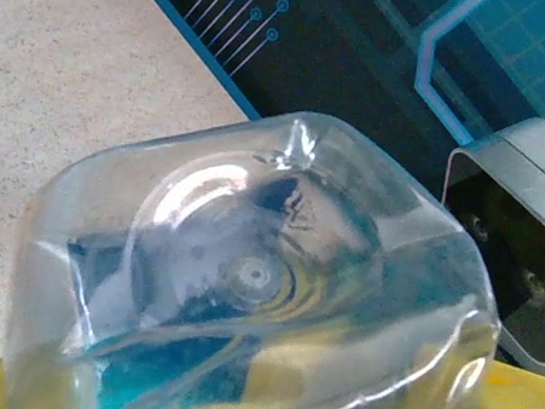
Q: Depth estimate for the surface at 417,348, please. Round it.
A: 0.06 m
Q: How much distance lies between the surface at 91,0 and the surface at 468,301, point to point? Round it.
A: 0.71 m
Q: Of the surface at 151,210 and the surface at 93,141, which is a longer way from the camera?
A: The surface at 93,141
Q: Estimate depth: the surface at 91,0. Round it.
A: 0.68 m
